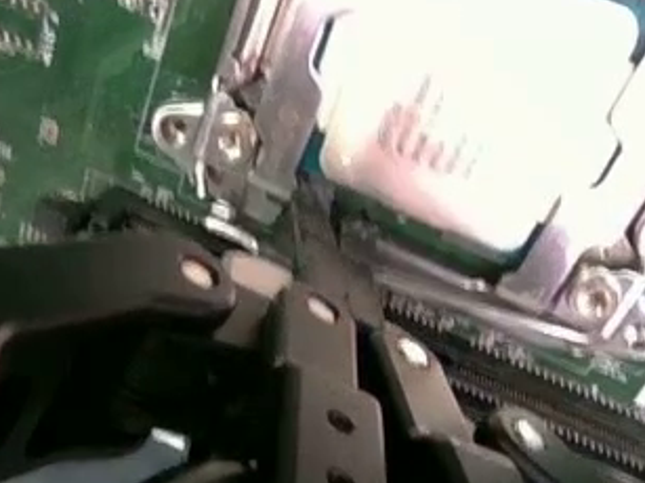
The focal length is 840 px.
Question: I'm trying to figure out if point (261, 328) or point (288, 74) is closer to the camera. Which?
Answer: point (261, 328)

Question: Point (290, 127) farther than point (17, 259) by? No need to be exact.
Answer: approx. 5 centimetres

Question: How far away does point (82, 59) sit from the point where this was shot? No need to be exact.
Answer: approx. 16 centimetres

